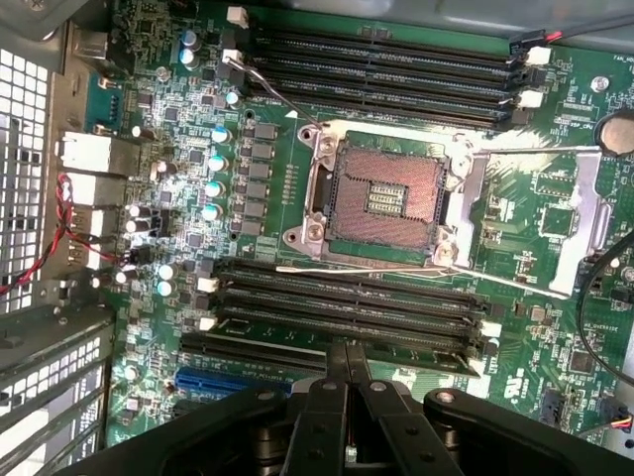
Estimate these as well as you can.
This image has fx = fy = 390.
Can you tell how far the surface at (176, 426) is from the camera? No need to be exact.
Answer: 0.09 metres
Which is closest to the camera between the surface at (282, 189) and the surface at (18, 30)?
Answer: the surface at (18, 30)
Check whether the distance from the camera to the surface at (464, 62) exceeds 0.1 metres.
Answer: yes
